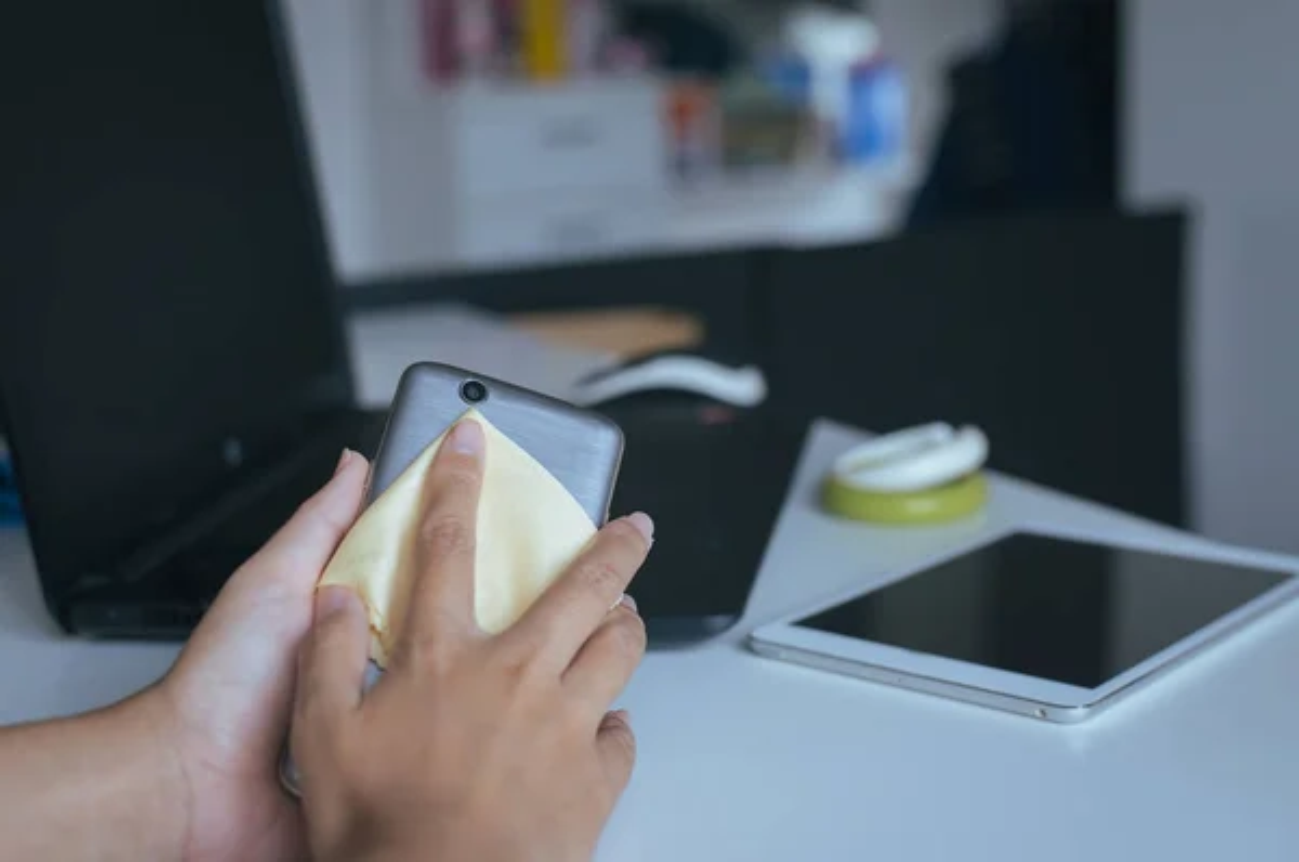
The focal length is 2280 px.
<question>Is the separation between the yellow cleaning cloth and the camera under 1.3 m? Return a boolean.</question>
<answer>true</answer>
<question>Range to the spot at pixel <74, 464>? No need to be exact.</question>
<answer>0.83 m</answer>
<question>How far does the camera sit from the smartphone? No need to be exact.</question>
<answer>0.72 m</answer>
